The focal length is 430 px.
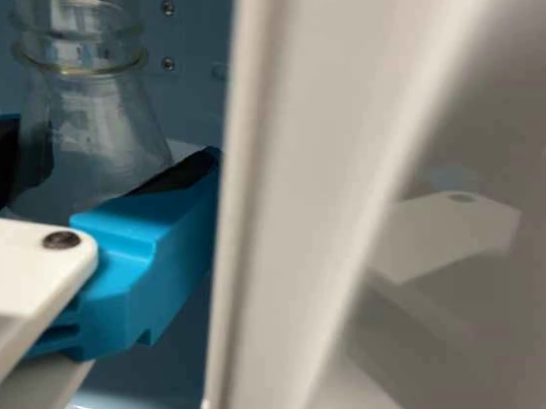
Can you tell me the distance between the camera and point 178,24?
24.4 cm

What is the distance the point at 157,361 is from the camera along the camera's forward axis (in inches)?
10.53

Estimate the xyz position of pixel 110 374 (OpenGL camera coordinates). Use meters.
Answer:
(-0.096, -0.101, -0.258)

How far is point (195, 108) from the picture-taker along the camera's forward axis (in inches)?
10.58

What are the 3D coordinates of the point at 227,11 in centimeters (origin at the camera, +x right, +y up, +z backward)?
(-2.5, 10.4, -23.6)

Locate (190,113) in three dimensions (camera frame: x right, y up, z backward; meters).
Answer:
(-0.051, 0.056, -0.271)

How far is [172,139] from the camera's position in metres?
0.283

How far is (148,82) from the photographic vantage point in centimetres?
26.5

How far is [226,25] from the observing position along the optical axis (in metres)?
0.240

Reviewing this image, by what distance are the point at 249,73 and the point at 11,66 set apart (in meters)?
0.286

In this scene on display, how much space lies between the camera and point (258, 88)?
0.044m

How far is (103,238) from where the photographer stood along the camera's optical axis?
78 mm

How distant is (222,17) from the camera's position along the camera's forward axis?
23.8cm
